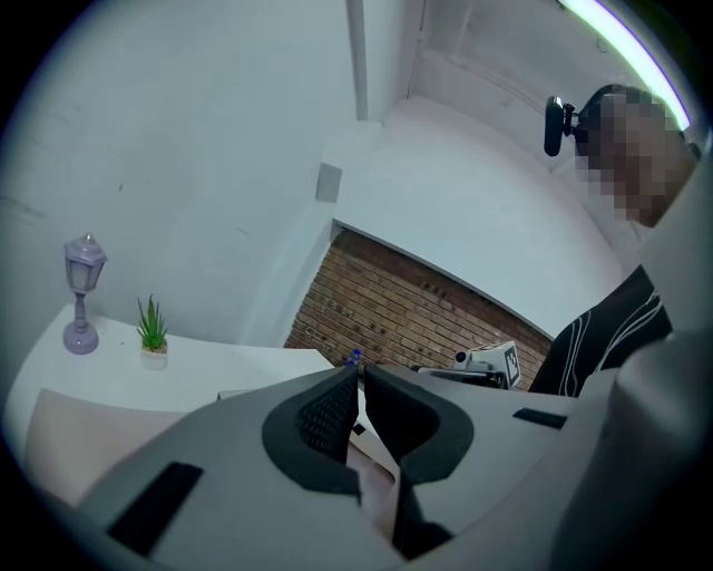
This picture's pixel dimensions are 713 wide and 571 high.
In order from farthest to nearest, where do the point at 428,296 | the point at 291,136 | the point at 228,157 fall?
the point at 428,296 → the point at 291,136 → the point at 228,157

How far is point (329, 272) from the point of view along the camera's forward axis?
1080 millimetres

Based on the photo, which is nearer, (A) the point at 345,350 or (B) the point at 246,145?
(B) the point at 246,145

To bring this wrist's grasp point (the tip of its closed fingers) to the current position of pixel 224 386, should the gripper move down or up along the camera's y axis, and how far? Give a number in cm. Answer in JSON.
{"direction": "down", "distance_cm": 15.6}

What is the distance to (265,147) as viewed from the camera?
449mm

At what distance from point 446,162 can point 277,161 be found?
1.07 meters

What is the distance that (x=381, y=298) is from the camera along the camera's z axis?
1048mm

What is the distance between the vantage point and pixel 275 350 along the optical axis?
494 mm

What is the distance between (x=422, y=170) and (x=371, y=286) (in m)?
0.84

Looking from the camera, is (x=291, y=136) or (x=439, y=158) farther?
(x=439, y=158)

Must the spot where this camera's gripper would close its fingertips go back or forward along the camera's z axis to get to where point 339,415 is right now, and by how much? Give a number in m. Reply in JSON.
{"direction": "back", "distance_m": 0.030}

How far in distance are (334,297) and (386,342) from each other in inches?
17.24

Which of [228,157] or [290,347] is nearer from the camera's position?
[228,157]

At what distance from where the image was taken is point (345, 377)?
3.45 inches

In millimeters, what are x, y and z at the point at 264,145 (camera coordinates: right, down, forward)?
(-321, -482, 439)

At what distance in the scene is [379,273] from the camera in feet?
3.48

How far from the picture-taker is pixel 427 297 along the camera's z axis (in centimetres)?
103.0

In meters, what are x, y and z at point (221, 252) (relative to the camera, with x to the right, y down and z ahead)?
(-0.496, -0.117, 0.509)

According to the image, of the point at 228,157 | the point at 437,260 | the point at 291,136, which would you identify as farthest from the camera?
the point at 437,260

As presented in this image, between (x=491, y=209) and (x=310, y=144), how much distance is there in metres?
1.16

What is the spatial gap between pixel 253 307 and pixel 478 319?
1416 mm

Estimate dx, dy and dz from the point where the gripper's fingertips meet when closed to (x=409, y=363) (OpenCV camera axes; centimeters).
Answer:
(32.7, 45.4, 89.1)

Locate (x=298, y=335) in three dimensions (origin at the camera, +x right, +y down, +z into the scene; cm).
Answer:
(-39.7, 33.9, 106.3)

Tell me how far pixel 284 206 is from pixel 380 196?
0.56 m

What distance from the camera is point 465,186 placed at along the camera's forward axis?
91.2 centimetres

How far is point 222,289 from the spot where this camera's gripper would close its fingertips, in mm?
734

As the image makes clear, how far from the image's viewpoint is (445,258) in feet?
2.97
